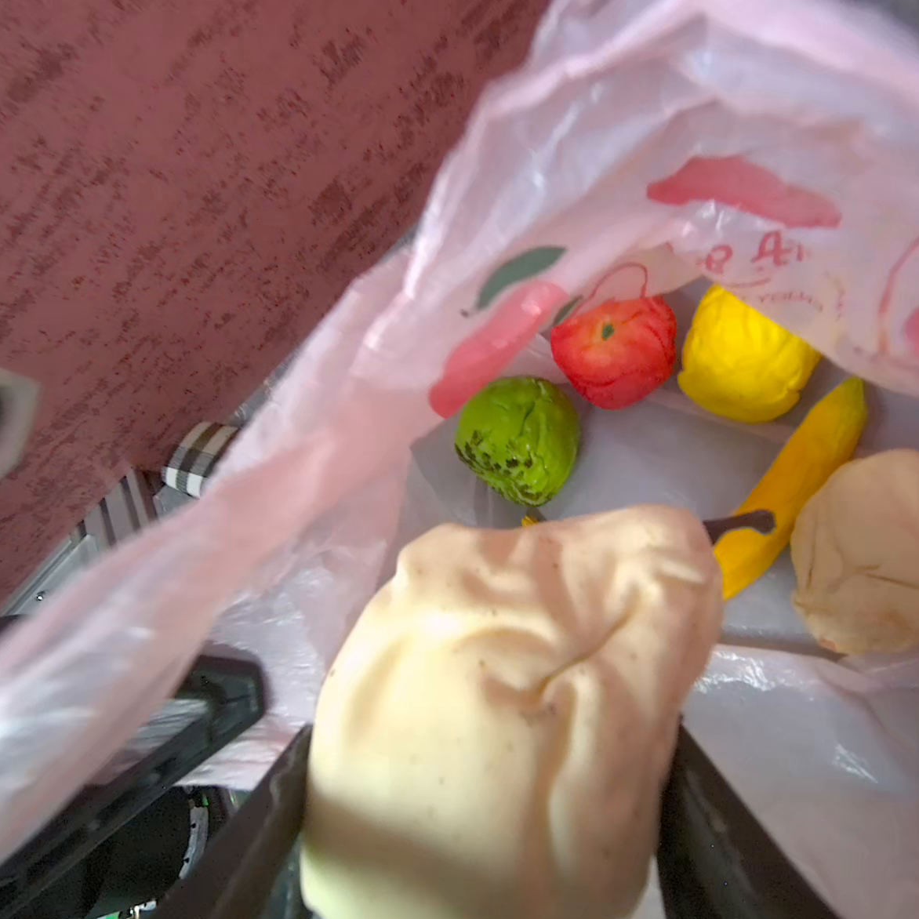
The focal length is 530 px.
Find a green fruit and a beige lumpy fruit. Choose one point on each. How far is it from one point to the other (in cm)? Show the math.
Green fruit: pixel (518, 439), depth ≈ 28.7 cm
Beige lumpy fruit: pixel (510, 666), depth ≈ 8.6 cm
Offset across the image ≈ 4.4 cm
Depth offset = 28.7 - 8.6 = 20.1 cm
Distance = sqrt(offset across the image^2 + depth offset^2) = sqrt(4.4^2 + 20.1^2) = 20.6 cm
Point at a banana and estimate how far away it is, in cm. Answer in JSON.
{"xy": [795, 480], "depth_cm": 24.1}
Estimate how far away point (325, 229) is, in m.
0.498
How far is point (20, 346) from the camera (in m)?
0.413
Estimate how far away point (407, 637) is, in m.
0.090
